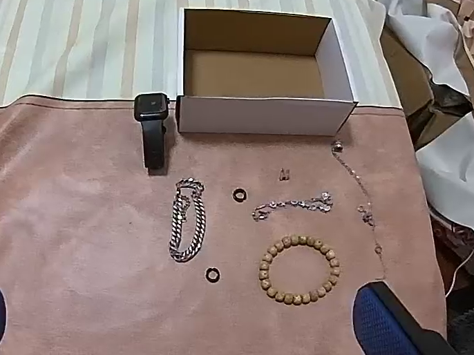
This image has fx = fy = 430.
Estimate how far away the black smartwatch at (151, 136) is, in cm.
43.5
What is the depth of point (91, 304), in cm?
37.7
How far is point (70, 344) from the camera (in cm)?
35.8
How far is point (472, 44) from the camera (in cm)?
81.2
